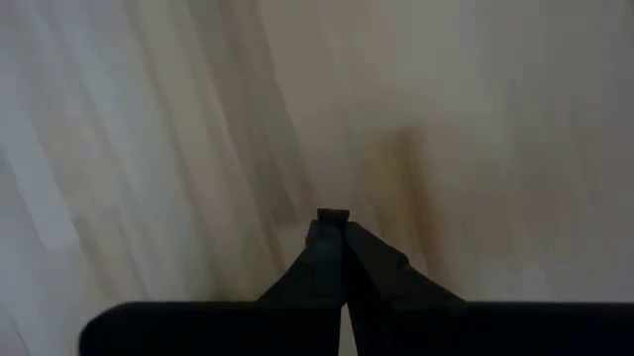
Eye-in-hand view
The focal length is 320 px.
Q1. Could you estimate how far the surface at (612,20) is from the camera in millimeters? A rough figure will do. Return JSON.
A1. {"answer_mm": 98}

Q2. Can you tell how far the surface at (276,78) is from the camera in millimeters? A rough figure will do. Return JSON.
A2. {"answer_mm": 120}

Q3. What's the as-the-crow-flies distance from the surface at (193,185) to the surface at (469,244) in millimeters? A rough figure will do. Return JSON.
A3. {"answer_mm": 112}

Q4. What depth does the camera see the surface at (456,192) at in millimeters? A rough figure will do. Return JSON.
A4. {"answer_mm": 116}

